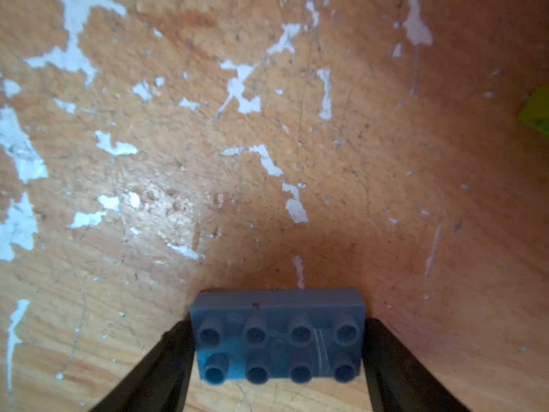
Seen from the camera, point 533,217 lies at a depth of 84 mm.
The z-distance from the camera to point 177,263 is 92 mm.
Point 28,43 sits 71 mm from the camera.
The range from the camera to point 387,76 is 72 mm.
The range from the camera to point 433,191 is 82 mm.
